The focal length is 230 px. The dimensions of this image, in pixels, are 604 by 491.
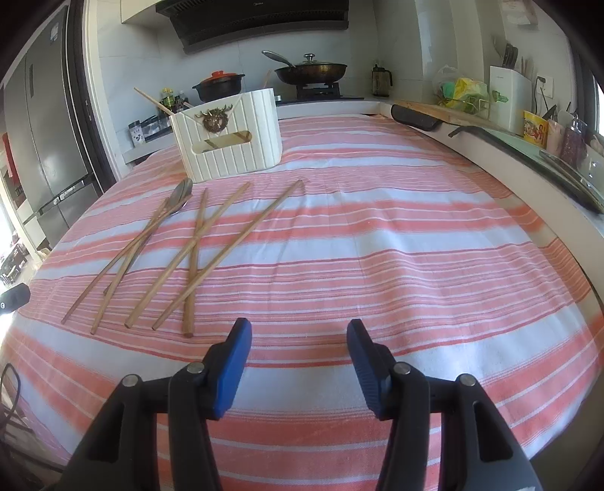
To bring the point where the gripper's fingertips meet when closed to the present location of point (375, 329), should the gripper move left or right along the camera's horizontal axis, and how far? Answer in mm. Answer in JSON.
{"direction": "right", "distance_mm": 44}

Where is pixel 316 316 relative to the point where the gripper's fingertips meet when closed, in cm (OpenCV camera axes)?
(1.0, -0.3, 0.9)

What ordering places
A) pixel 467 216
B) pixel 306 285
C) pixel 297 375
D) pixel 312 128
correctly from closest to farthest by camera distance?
pixel 297 375 → pixel 306 285 → pixel 467 216 → pixel 312 128

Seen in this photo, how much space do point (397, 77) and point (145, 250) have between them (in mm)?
1235

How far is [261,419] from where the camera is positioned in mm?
92

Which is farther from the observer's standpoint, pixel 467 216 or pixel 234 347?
pixel 467 216

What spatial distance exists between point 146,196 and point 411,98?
105.7 cm

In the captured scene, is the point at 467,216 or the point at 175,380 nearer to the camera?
the point at 175,380

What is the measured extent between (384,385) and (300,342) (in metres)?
0.067

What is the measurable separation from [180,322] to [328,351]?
0.332 ft

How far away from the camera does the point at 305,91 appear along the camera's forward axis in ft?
2.609

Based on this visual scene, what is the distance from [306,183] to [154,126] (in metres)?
0.960

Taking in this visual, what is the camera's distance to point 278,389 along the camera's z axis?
0.105 meters

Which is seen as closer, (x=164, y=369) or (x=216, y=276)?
(x=164, y=369)

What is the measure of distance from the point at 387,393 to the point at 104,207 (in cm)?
56.3

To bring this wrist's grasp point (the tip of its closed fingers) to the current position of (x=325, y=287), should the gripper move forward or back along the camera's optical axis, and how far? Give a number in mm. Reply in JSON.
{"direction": "forward", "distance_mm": 26}

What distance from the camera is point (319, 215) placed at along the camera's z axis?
220mm

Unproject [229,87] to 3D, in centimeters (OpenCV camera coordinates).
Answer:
(-30.1, -76.5, 78.1)

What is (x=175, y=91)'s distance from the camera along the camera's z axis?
3.088 ft

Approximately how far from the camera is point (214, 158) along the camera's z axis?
313 mm

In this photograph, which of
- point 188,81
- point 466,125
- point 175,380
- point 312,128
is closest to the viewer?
point 175,380

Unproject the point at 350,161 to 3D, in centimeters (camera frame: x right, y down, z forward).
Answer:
(7.8, -14.8, 31.8)

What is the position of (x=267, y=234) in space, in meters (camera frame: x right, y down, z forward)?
(-0.028, -0.024, 0.208)

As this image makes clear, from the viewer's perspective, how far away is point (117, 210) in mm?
330

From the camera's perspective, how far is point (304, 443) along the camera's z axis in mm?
81

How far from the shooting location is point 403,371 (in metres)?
0.070

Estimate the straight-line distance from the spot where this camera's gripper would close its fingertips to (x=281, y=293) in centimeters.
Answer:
3.2
